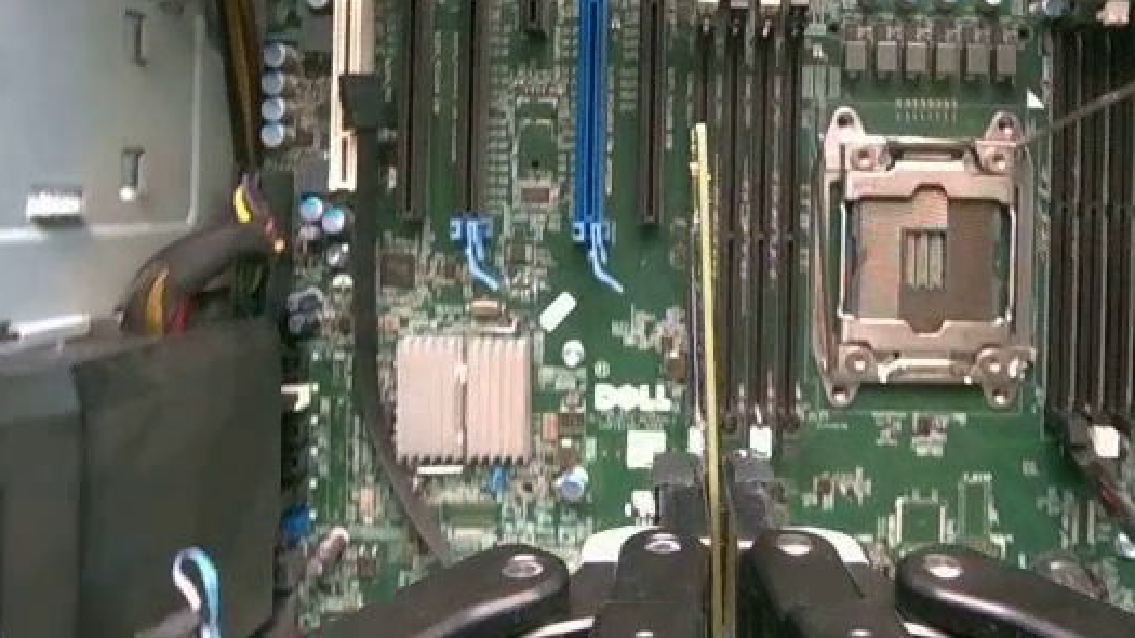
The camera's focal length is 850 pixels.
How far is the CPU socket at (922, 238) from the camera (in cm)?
29.3
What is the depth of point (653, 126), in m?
0.287
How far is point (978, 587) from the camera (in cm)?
9.5
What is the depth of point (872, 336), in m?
0.290
